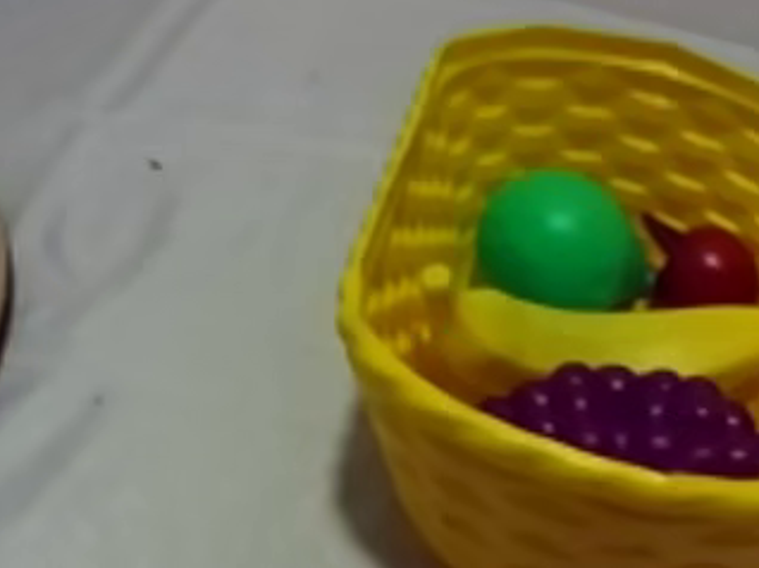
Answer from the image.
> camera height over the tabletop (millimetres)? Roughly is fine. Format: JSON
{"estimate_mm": 282}
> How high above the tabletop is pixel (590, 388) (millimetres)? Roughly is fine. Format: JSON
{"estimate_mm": 45}
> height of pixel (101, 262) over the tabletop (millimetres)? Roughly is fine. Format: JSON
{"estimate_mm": 0}
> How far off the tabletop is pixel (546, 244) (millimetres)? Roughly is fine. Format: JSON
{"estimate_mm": 48}
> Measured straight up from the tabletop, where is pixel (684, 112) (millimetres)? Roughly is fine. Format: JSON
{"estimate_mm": 79}
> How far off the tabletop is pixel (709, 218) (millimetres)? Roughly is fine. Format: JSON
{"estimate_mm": 35}
